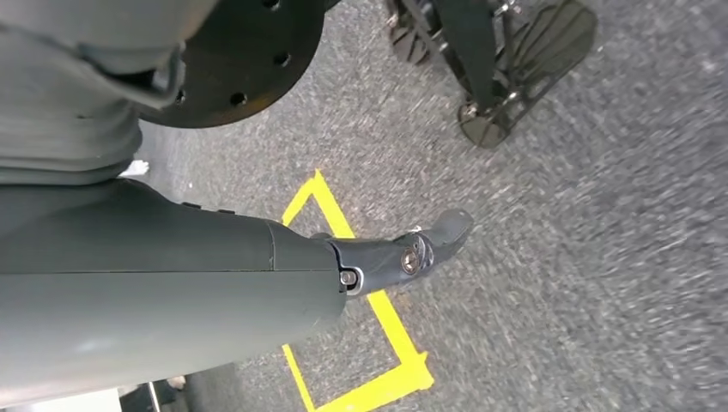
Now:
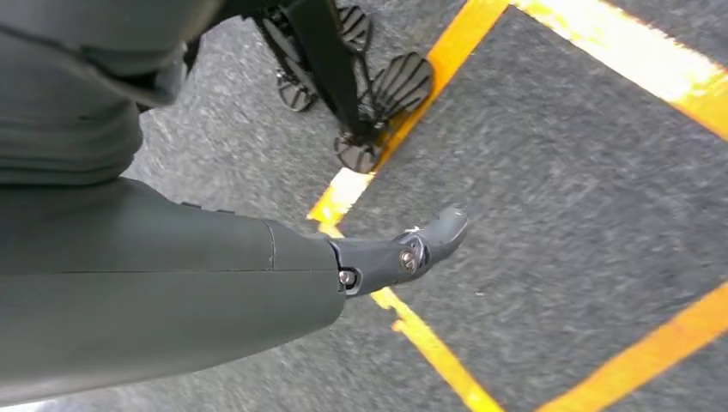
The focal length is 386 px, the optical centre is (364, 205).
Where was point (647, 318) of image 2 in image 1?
out of view
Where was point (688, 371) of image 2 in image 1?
out of view
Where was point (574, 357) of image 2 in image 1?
out of view
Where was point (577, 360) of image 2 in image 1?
out of view
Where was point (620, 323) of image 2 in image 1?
out of view
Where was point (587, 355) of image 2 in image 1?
out of view
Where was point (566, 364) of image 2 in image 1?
out of view
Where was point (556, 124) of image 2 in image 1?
out of view
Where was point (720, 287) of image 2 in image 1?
out of view
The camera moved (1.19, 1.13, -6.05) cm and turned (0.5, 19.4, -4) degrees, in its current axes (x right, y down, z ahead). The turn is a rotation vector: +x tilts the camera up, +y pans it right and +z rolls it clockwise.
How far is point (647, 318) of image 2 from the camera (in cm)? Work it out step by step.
In image 1: out of view, so can't triangulate
Depth ≈ 54.8 cm
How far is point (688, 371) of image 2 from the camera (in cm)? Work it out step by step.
In image 1: out of view, so can't triangulate
Depth ≈ 53.1 cm
